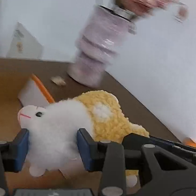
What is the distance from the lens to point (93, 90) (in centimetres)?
64.7

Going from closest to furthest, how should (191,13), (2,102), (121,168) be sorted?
1. (121,168)
2. (2,102)
3. (191,13)

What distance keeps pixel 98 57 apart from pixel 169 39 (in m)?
0.283

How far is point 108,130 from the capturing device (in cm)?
17.6

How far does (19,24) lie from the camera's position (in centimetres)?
134.4

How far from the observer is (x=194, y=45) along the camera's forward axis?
23.78 inches

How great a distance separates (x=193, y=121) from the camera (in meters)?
0.629

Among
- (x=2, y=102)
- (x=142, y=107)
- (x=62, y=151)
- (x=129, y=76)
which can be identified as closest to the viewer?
(x=62, y=151)

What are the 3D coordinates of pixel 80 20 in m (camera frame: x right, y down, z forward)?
(-0.081, -0.386, 0.963)

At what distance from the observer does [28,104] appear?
40.0 centimetres

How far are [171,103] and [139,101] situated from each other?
0.410ft

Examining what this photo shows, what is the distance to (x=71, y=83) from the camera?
60.5cm

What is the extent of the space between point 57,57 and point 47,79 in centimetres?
57.0

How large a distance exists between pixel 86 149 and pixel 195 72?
24.12 inches

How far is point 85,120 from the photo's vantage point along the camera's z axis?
167mm

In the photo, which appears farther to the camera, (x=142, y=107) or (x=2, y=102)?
(x=142, y=107)

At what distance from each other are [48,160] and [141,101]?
0.659 metres

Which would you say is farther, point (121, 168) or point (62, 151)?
point (62, 151)

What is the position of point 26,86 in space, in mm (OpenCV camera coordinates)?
(-149, -22, 404)

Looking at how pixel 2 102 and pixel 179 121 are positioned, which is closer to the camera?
pixel 2 102

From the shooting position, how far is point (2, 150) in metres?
0.090

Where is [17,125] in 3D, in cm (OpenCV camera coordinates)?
(-15.2, 5.5, 35.9)

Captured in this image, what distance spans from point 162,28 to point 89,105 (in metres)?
0.605
